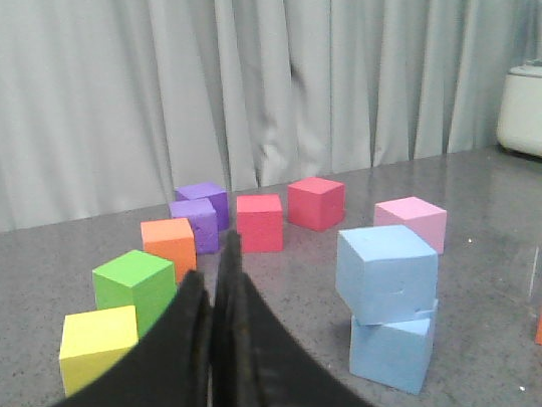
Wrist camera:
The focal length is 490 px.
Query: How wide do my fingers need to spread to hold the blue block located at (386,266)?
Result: 8 centimeters
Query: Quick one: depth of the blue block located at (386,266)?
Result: 38 centimeters
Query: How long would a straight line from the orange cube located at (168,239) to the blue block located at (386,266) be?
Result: 27 centimeters
